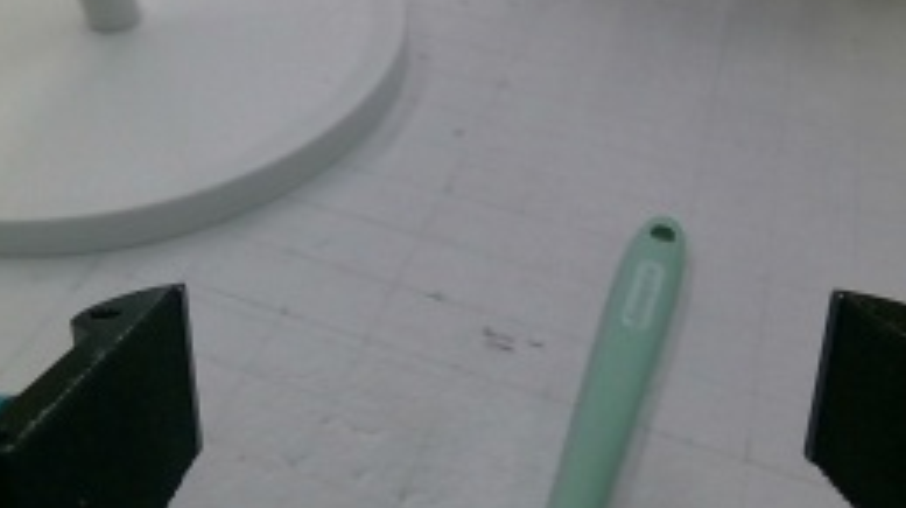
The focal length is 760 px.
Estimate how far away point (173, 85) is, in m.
0.244
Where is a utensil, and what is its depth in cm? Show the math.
Location: (596, 436)
Edges: (561, 457), (618, 475)
Apparent size = sqrt((618 - 561)^2 + (475 - 457)^2) = 60 px
Physical size ≈ 1.3 cm
Distance from the camera = focal length * physical size / apparent size = 760 * 1.3 / 60 = 16.5 cm
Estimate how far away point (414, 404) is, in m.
0.181
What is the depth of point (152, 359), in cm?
8.9
